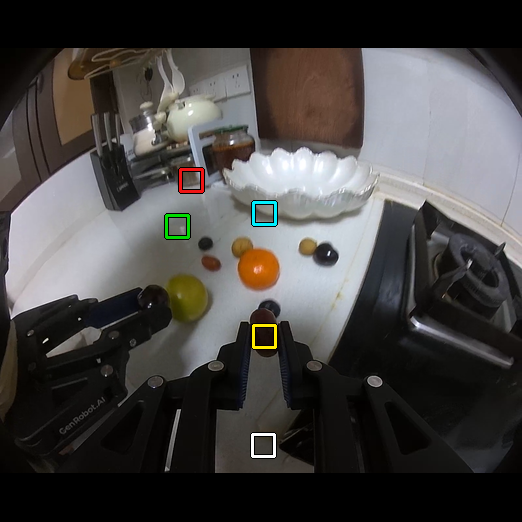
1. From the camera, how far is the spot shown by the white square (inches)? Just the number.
4.3
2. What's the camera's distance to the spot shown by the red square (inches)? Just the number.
19.5
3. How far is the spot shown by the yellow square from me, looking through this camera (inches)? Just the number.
4.4
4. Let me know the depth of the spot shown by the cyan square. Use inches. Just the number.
13.2
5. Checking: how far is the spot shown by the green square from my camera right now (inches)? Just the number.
13.8
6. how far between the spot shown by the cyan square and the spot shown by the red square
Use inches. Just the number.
11.8
